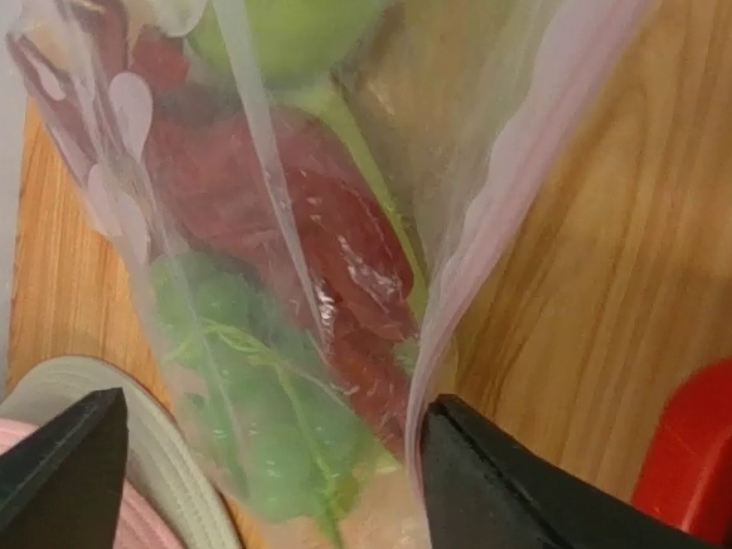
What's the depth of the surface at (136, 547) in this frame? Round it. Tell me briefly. In this image, the depth of the surface at (136, 547) is roughly 36 cm.
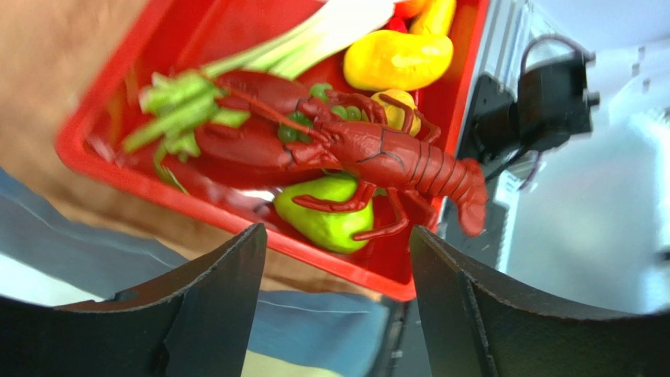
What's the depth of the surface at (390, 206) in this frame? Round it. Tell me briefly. In this image, the depth of the surface at (390, 206) is roughly 33 cm.
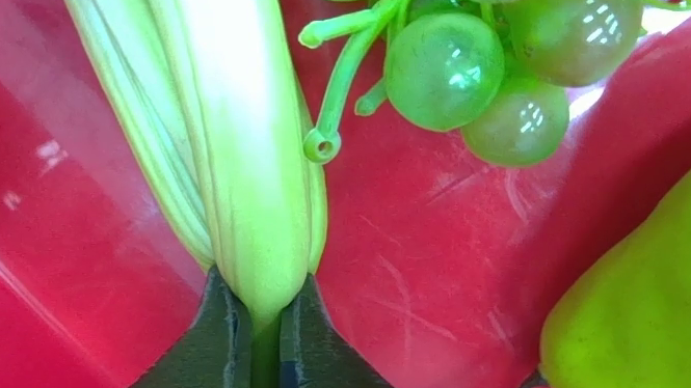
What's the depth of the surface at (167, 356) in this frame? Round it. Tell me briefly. In this image, the depth of the surface at (167, 356) is roughly 9 cm.
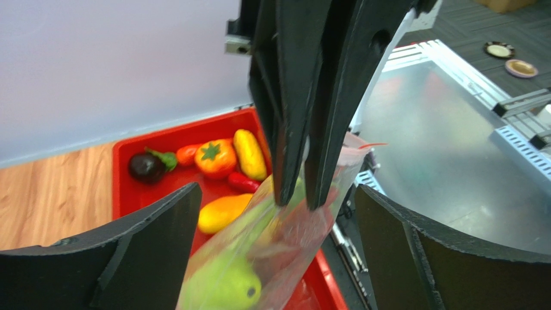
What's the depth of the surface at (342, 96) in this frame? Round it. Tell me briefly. In this image, the depth of the surface at (342, 96) is roughly 12 cm.
